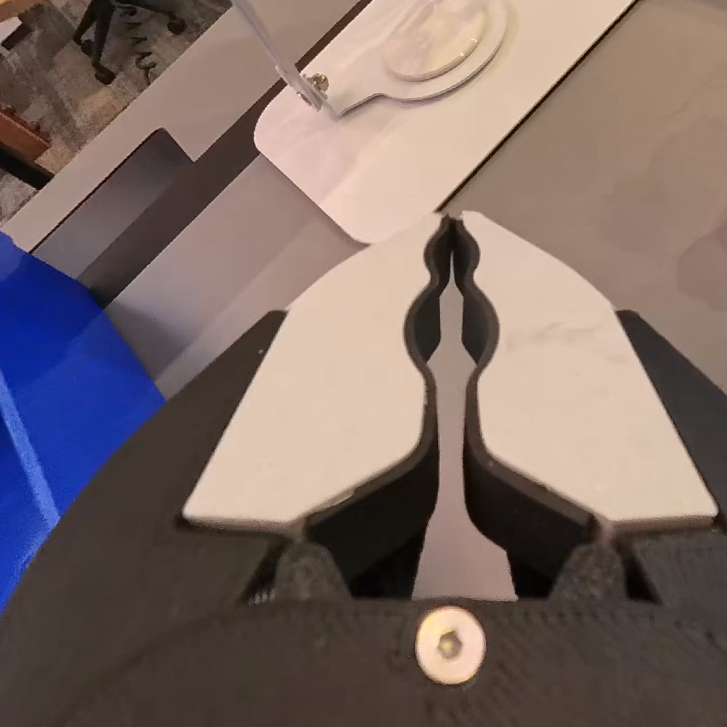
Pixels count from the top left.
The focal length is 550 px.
(1) From where this photo was taken, how far away is the surface at (x=332, y=297)? Answer in meters. Just the number.
Solution: 0.099
(2) Need depth of the white base plate at pixel (x=544, y=48) from the camera. Answer in meters. Just the number.
Solution: 0.243
(3) what depth is the grey worktop at pixel (x=721, y=246) at
Answer in meters. Just the number.
Solution: 0.176
(4) Compute the depth of the surface at (x=281, y=325) in camera coordinates. Answer in meters. Just the number.
Solution: 0.095
(5) Could you estimate how far the surface at (x=485, y=386) is from the camera? Answer in meters. Just the number.
Solution: 0.080
(6) From this vantage point, how far off is the surface at (x=120, y=54)? Answer in meters. Just the number.
Solution: 2.455
(7) Which of the surface at (x=166, y=97) and the surface at (x=390, y=58) is at the greater distance from the camera?
Solution: surface at (x=166, y=97)
(8) Along the viewing direction, how far away is the surface at (x=4, y=572)? Answer in meters. Just the number.
Solution: 0.319
